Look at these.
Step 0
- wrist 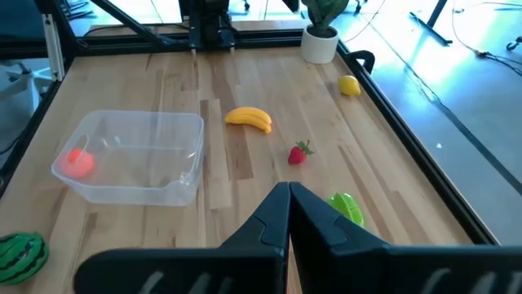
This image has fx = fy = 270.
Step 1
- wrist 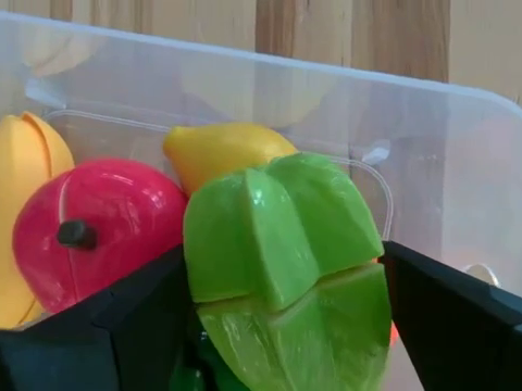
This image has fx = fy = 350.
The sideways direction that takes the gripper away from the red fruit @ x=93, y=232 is right.
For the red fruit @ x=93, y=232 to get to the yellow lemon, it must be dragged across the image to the right.
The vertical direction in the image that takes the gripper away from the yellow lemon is down.
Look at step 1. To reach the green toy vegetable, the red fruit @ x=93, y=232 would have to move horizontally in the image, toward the right.
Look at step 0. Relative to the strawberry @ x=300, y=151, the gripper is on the left.
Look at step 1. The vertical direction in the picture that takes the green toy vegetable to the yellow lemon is up.
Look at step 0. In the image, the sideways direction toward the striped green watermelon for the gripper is left.
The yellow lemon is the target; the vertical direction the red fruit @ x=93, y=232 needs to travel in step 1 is up.
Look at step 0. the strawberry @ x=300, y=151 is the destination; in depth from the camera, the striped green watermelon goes farther
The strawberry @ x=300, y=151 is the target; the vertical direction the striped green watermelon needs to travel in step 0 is up.
